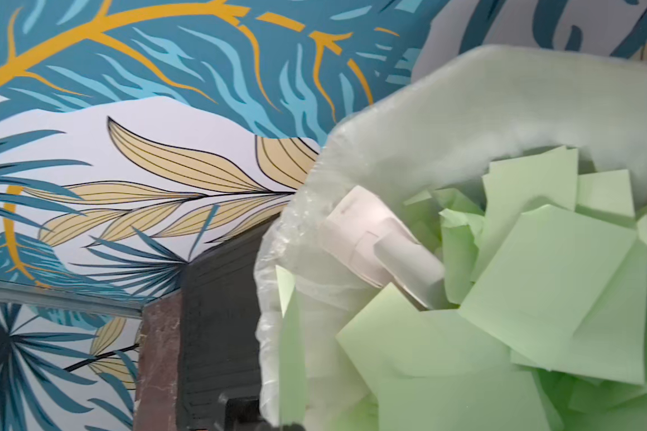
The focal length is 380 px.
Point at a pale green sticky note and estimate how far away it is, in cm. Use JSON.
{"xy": [560, 255], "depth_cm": 20.0}
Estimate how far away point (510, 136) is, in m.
0.23
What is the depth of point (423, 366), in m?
0.21
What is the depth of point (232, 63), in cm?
36.0
